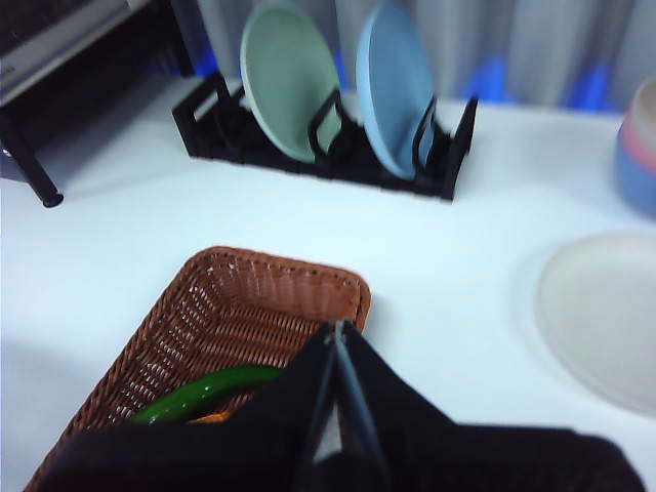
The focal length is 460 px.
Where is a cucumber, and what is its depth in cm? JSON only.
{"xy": [205, 393], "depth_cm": 39.0}
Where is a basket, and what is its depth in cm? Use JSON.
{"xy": [246, 318], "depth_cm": 47.7}
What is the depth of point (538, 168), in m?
0.630
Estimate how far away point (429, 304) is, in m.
0.489
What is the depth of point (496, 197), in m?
0.597
